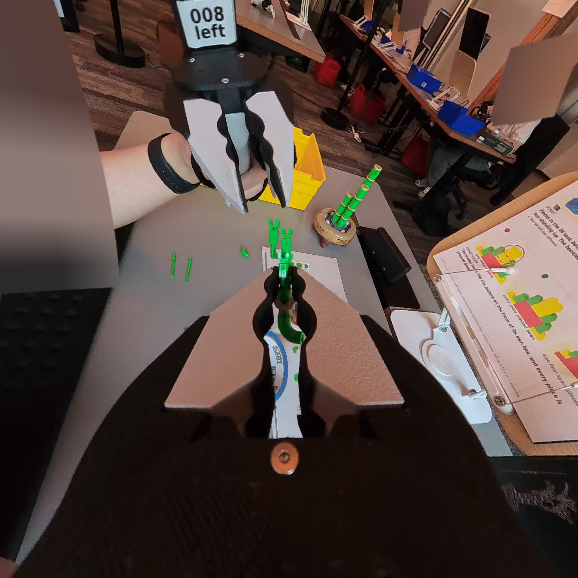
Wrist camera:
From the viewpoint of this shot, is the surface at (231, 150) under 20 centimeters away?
Yes

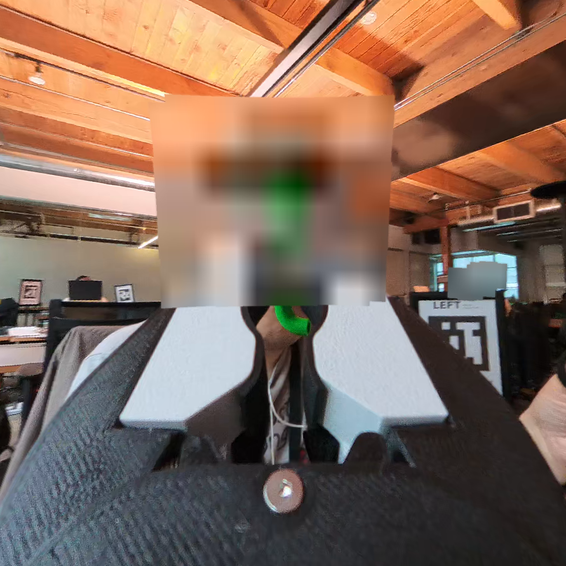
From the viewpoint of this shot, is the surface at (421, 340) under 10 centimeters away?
Yes

